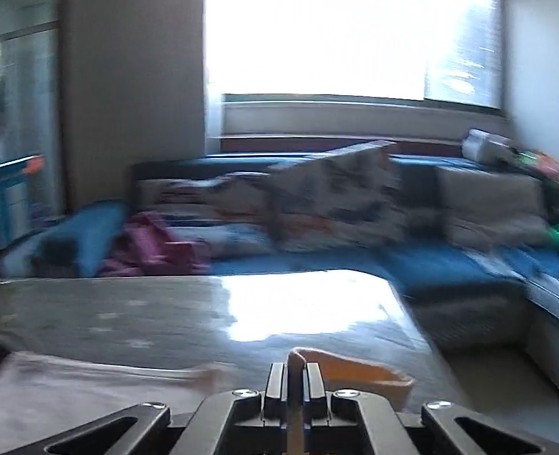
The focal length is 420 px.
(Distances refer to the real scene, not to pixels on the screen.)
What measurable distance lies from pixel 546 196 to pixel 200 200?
185.6cm

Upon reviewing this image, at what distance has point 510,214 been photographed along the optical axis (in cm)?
194.5

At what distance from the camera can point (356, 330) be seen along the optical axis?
0.526 m

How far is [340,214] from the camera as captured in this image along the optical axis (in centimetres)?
195.1

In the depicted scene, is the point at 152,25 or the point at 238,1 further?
the point at 238,1

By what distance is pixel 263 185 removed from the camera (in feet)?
6.470

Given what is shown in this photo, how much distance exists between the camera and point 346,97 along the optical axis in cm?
278.4

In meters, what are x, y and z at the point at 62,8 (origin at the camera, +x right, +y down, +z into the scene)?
(-1.162, -1.210, 1.854)

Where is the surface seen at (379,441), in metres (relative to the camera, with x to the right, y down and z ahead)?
(0.020, 0.041, 0.073)

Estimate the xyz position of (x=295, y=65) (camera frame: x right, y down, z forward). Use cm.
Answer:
(10.0, -110.9, 274.5)

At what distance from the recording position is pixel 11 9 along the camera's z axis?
316.6cm

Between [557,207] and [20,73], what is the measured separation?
469.9 centimetres

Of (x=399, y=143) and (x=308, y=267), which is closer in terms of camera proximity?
(x=308, y=267)

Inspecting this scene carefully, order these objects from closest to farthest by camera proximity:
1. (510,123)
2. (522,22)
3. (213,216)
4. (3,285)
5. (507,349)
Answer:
(3,285) → (507,349) → (213,216) → (522,22) → (510,123)

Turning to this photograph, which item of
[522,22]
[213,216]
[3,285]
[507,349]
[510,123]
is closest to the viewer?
[3,285]

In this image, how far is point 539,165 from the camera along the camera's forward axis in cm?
210.9

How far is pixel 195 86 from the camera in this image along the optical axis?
6.705 feet

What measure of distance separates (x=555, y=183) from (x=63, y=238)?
243.6 cm

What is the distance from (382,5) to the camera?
2.630 metres

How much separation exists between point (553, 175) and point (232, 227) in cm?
180.9

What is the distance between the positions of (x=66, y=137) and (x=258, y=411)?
2320 mm

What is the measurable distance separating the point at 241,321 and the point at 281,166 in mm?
1480

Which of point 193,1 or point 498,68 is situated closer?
point 193,1
